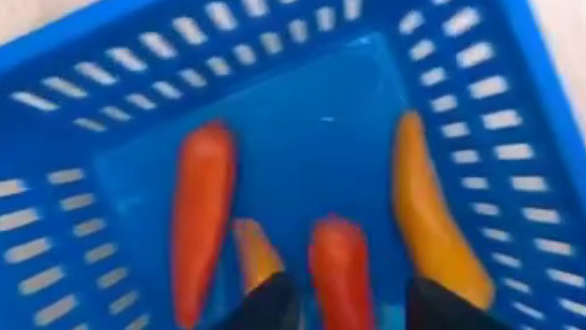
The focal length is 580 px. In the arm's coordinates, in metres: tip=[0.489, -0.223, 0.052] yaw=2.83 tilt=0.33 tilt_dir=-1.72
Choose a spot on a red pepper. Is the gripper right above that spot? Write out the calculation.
Red pepper: pixel (343, 302)
Going straight down, the gripper lands at: (353, 273)
Gap right in the image: about -0.002 m
Gap up in the image: about -0.008 m
Image right, in the arm's axes = (cos(yaw), sin(yaw)) = (cos(2.83), sin(2.83)) = (-0.952, 0.307)
Image up, in the arm's axes = (-sin(yaw), cos(yaw)) = (-0.307, -0.952)
Move = gap right * image right + gap up * image up = -0.002 * (-0.952, 0.307) + (-0.008) * (-0.307, -0.952) = (0.004, 0.007) m
Goal = tip + move = (0.489, -0.223) + (0.004, 0.007) = (0.493, -0.216) m
Distance to move = sqrt(0.004^2 + 0.007^2) = 0.008 m
Lined up (within 0.02 m)? 0.008 < 0.02, so yes
